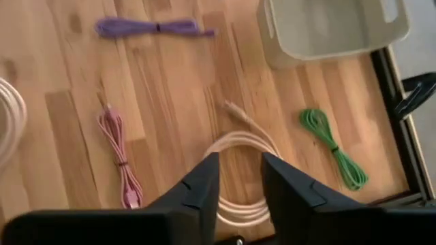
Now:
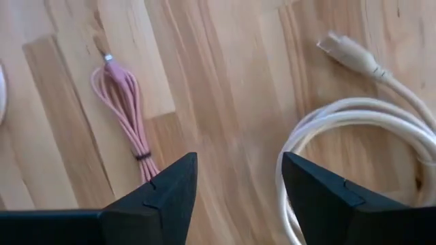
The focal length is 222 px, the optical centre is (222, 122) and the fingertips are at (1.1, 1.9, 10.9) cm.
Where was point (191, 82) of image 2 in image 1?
[156, 121]
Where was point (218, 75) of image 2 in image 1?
[171, 118]
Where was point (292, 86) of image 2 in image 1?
[210, 125]
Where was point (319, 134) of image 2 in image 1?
[224, 150]
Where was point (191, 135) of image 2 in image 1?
[153, 151]
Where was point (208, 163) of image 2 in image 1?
[163, 168]
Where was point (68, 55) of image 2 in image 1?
[78, 102]
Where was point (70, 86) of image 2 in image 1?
[76, 121]
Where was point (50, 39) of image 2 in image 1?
[66, 92]
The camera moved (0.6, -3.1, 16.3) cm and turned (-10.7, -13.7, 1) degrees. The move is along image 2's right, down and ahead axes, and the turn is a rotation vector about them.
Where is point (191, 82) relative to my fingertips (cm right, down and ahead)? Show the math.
In image 1: (156, 121)
Lens distortion: small, but the parallax is too slight for a reliable depth
Estimated depth: about 19.2 cm
Right of the camera = (x - centre x) * depth / focal length = (191 - 222) * 19.2 / 222 = -2.7 cm
Down from the camera = (y - centre y) * depth / focal length = (82 - 122) * 19.2 / 222 = -3.5 cm
Offset = (right, down, depth) - fingertips = (-2.7, -3.5, 19.2) - (1.1, 1.9, 10.9) = (-3.8, -5.4, 8.3) cm
Between the fingers? no
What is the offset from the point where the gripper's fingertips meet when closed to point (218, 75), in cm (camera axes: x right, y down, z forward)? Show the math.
In image 1: (171, 118)
Lens distortion: small
Corrected for the turn = (171, 118) rotated by (10.7, 13.7, -1) degrees = (224, 77)
Parallax in x = 224 - 218 = 6 px, too small to triangulate
Estimated depth: about 18.8 cm
Right of the camera = (x - centre x) * depth / focal length = (218 - 222) * 18.8 / 222 = -0.3 cm
Down from the camera = (y - centre y) * depth / focal length = (75 - 122) * 18.8 / 222 = -4.0 cm
Offset = (right, down, depth) - fingertips = (-0.3, -4.0, 18.8) - (1.1, 1.9, 10.9) = (-1.4, -5.9, 7.9) cm
Between the fingers? no
